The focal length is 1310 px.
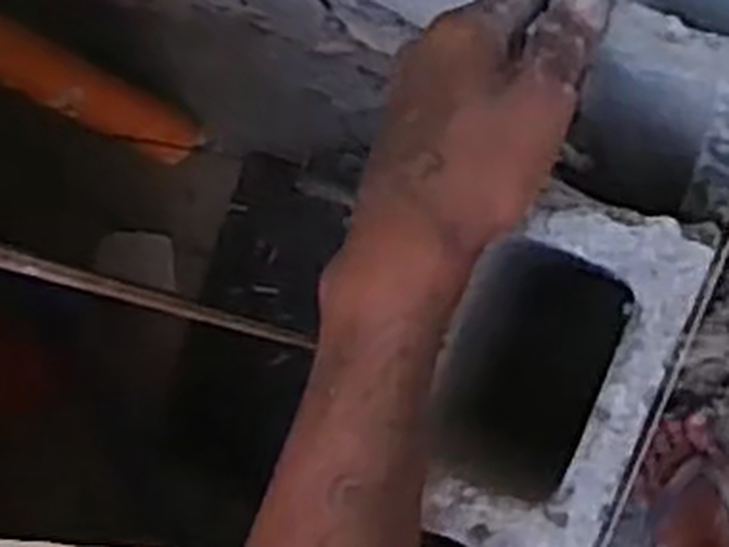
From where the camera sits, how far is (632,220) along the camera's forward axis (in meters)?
0.46

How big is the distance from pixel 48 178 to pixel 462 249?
3.726 feet

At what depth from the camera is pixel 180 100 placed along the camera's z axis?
4.439 ft

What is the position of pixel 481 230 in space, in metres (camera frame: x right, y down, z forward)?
(0.038, -0.014, 0.420)

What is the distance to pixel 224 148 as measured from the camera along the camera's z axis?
139.1 cm

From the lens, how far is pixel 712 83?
460 millimetres

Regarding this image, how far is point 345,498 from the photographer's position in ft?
1.29

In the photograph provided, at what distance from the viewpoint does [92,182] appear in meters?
1.51

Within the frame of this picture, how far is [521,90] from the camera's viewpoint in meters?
0.43

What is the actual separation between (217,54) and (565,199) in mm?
940

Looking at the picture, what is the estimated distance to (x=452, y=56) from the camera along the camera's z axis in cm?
44.3

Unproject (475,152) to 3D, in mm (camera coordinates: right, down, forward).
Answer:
(36, -39, 424)

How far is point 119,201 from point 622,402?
1142 millimetres

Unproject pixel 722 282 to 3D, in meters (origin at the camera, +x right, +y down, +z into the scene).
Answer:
(0.354, 0.008, 1.272)

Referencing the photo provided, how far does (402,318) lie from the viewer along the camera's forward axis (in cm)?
40.5

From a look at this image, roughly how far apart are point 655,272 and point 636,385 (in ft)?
0.13
